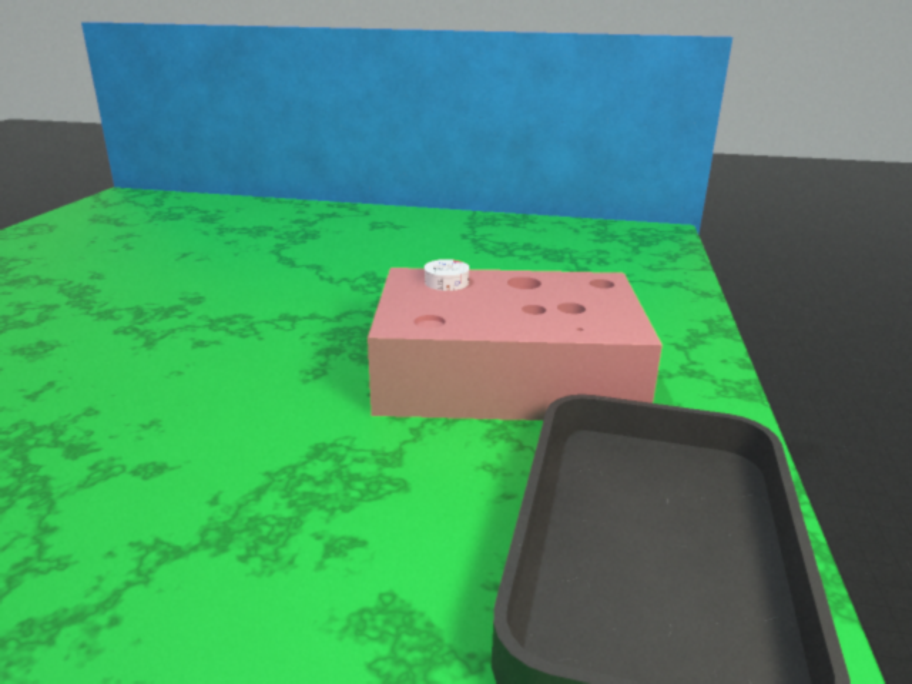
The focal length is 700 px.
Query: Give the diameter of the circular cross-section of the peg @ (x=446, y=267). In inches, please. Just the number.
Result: 1.5
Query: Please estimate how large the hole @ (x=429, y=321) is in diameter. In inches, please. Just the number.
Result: 0.9
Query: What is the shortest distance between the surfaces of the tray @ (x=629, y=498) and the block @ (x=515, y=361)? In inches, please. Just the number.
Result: 0.4
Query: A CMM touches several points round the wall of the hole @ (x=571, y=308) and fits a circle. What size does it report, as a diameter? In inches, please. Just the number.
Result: 0.9
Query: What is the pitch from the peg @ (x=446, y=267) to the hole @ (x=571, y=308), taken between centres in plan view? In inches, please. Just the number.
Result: 4.4
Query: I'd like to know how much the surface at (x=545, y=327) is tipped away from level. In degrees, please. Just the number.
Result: 0
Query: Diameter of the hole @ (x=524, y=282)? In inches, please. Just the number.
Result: 1.2
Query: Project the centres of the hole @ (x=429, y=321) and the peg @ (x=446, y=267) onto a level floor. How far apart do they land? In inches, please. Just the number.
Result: 3.2
